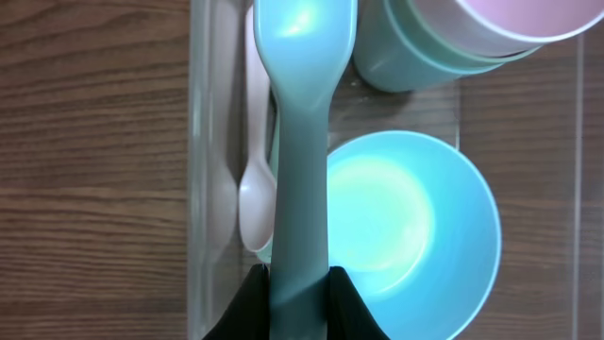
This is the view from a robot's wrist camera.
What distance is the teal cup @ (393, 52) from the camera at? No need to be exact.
About 152 millimeters.
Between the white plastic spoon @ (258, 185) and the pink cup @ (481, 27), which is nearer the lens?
The pink cup.
